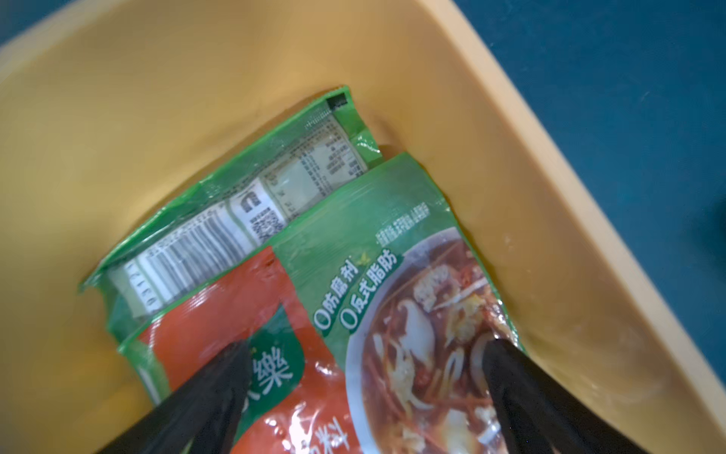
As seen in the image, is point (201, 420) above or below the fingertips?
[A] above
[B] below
[B]
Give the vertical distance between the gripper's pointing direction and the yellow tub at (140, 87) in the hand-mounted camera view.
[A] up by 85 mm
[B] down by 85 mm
[A]
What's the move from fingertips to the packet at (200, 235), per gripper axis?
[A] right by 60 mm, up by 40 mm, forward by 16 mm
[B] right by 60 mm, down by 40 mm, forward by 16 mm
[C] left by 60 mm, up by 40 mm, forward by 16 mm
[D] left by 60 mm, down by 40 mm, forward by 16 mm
[C]
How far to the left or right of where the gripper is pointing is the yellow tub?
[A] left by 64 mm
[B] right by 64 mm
[A]
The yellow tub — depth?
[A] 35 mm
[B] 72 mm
[B]
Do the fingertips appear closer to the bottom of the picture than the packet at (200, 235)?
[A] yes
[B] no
[A]
